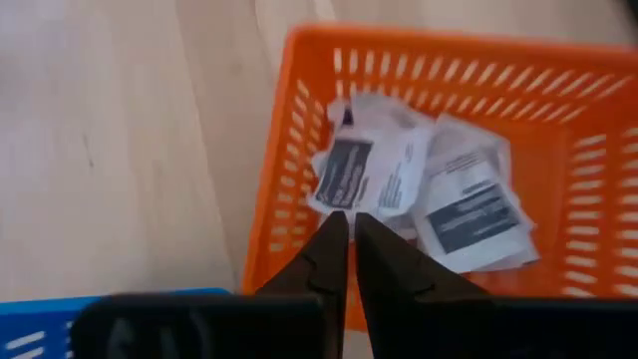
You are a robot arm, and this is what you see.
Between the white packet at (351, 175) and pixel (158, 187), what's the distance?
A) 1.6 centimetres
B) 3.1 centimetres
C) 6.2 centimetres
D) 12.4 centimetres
D

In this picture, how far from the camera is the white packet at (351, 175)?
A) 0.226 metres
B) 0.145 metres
B

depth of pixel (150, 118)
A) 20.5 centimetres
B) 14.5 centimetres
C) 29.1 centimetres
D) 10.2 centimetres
A

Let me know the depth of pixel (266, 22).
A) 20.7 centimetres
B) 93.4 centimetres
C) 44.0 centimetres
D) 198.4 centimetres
A

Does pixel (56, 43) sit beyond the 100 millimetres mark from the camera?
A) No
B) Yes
B

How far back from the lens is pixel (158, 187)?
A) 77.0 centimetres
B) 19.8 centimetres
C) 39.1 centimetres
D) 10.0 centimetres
B

